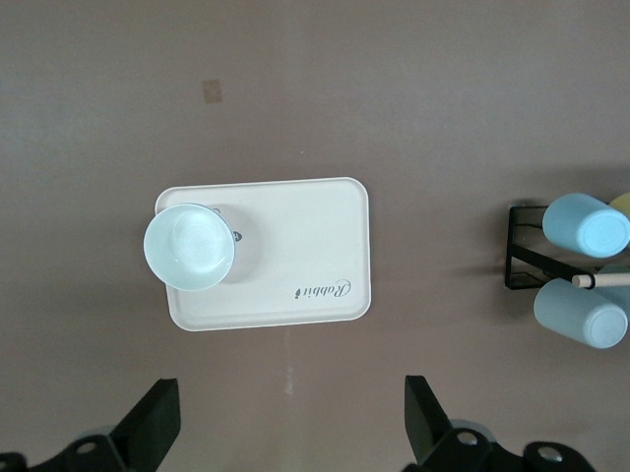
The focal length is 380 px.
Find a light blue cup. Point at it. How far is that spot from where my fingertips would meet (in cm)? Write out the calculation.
Where the fingertips would meet: at (294, 384), depth ≈ 16.4 cm
Light blue cup: at (581, 223), depth ≈ 43.2 cm
Forward = object depth - fingertip depth = 43.2 - 16.4 = 26.8 cm
Right of the fingertips ≈ 31.1 cm
Down from the fingertips ≈ -8.1 cm
Distance = sqrt(forward^2 + right^2 + down^2) = sqrt(26.8^2 + 31.1^2 + (-8.1)^2) = 41.8 cm
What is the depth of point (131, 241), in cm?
55.9
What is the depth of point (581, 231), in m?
0.43
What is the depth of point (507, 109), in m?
0.55
